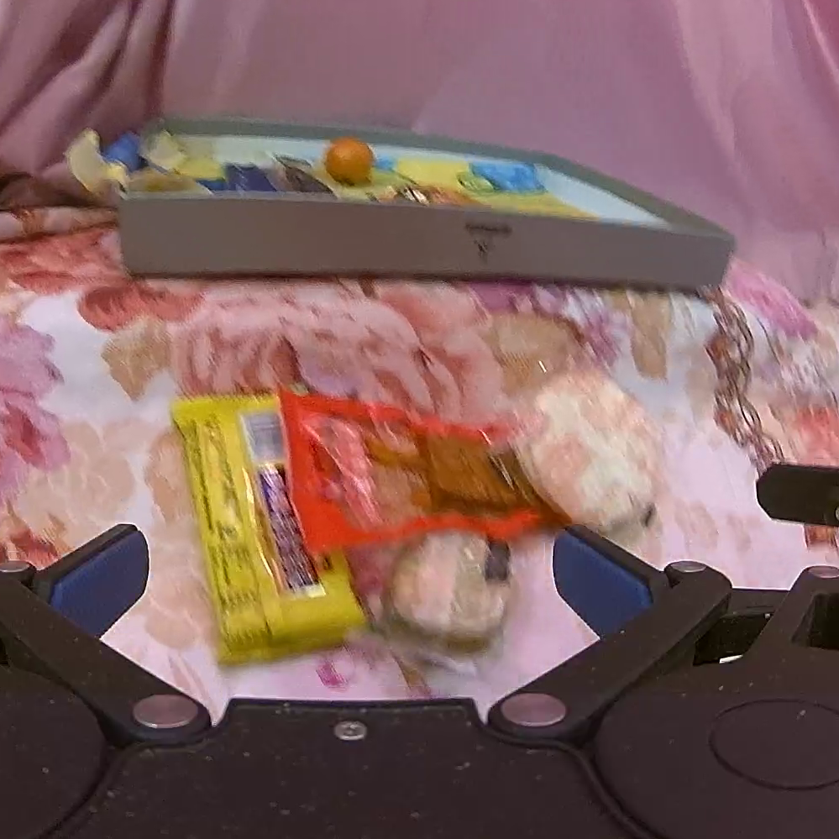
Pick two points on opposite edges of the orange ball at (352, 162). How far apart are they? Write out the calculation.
True span ≈ 3.5 cm
Endpoints: (323, 162), (374, 162)
Span in pixels = 374 - 323 = 51 px
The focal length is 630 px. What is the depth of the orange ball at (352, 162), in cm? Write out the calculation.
Depth = focal length × true span / span in pixels = 630 × 3.5 / 51 = 43.2 cm
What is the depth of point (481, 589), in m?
0.210
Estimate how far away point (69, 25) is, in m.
0.327
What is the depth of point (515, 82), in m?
0.515
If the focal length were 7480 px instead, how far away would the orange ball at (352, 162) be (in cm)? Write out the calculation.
Depth = focal length × true span / span in pixels = 7480 × 3.5 / 51 = 513.3 cm
